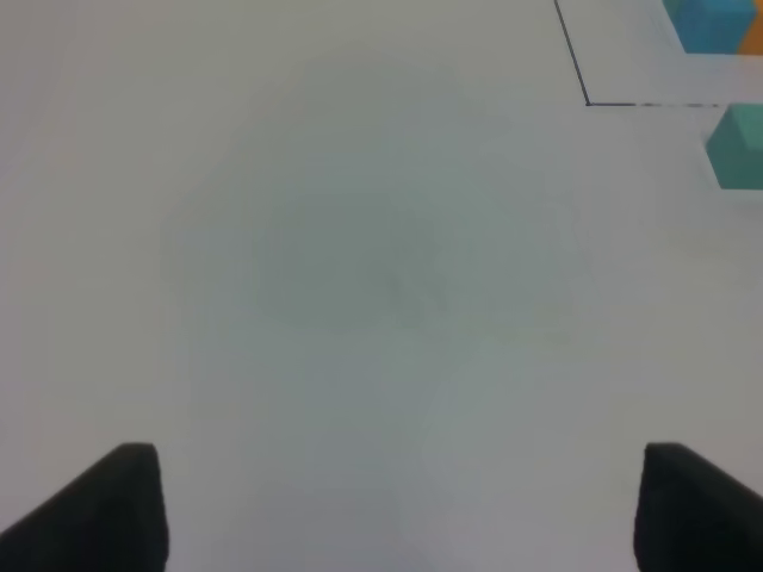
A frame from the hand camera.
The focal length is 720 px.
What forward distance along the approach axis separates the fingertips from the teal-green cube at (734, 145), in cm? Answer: 37.5 cm
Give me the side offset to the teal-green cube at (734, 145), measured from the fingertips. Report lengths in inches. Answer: Right by 8.9 in
